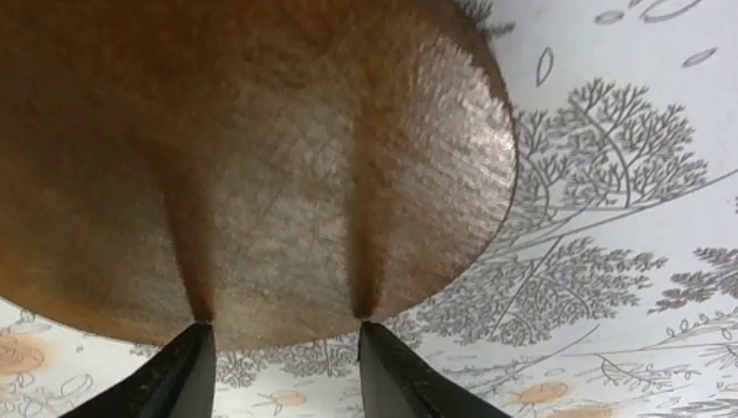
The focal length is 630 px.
The spot at 58,28 appears at a camera distance of 79mm.
Measured from the camera, the spot at 229,236 is 118mm away.
For the spot at 347,302 versus the spot at 205,168, closer to the camera is the spot at 205,168.
Looking through the camera, the spot at 431,56 is about 91mm away.
For the spot at 593,107 versus the spot at 463,351, closer to the camera is the spot at 593,107.
